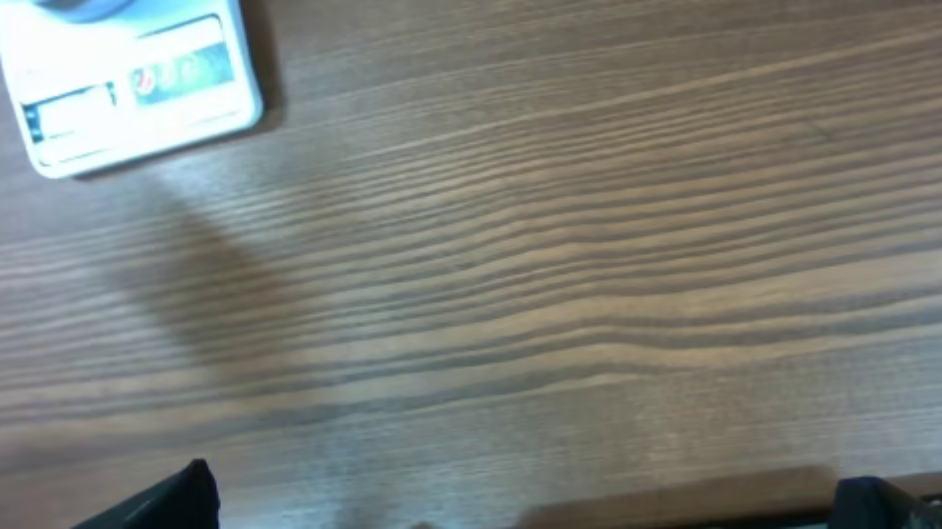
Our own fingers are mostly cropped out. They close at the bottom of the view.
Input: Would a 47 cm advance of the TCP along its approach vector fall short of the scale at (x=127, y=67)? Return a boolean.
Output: False
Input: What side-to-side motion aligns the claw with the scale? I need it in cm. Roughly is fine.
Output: Left by 23 cm
